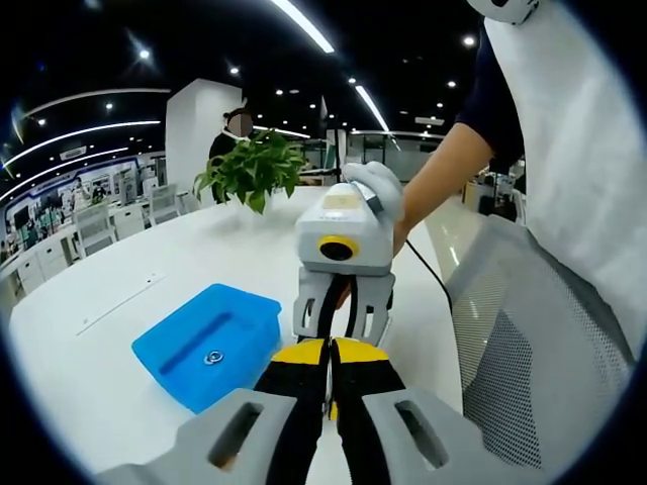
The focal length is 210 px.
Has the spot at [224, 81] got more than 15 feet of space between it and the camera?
No.
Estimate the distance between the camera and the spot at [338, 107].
14.3 feet.
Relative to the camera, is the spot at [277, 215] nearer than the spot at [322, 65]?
Yes.
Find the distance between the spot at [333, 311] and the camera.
0.6 feet.
